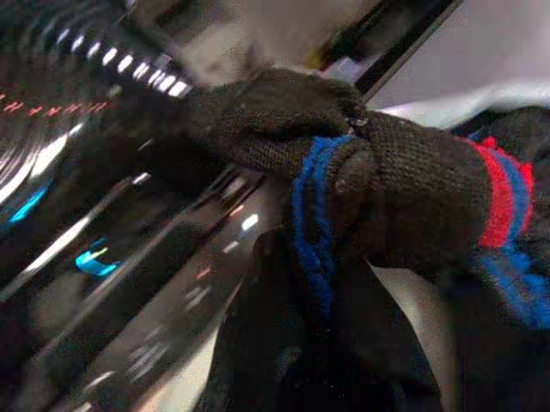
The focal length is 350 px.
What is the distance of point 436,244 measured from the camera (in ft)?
0.24

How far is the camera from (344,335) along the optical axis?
6.2cm

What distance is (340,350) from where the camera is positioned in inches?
2.42

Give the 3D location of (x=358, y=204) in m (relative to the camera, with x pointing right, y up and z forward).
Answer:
(0.016, 0.001, 0.068)

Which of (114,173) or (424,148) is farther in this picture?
(114,173)

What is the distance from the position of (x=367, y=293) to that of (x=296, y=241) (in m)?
0.02

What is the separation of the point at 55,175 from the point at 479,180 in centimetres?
37.1

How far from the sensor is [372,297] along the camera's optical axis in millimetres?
65

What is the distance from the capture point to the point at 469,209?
6.8 cm

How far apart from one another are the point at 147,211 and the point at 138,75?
14.4 centimetres

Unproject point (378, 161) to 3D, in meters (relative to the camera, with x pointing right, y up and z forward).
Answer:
(0.019, 0.009, 0.067)

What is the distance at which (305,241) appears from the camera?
7.2 centimetres

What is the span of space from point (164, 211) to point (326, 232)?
334 mm

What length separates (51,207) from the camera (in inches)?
13.07

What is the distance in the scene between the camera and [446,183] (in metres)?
0.07

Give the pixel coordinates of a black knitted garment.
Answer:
(388, 189)
